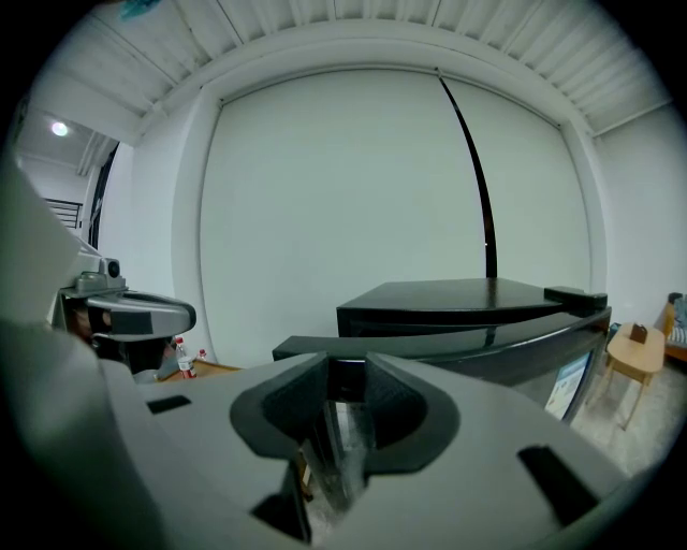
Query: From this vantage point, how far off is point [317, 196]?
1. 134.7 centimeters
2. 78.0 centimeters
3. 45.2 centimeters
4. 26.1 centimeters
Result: 2
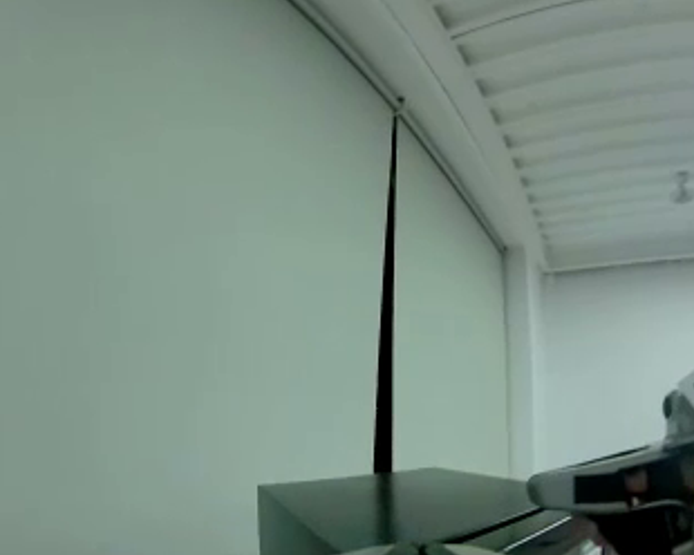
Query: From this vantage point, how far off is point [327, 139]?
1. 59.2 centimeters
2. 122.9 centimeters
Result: 2
